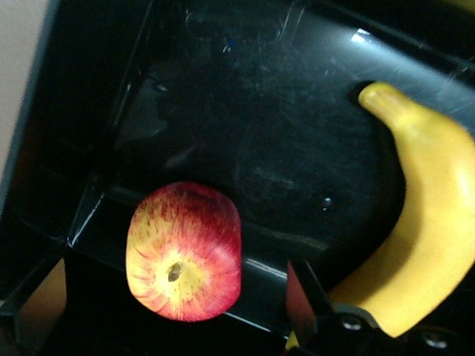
### For 'the gripper does not have the banana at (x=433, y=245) on its ___ side' to be accurate in the camera view, which word goes in the blank, left or right?
a: left
b: right
a: left

### For someone opposite the camera, to bring the banana closer to the apple, should I say move it to your left or right?
a: right
b: left
a: right

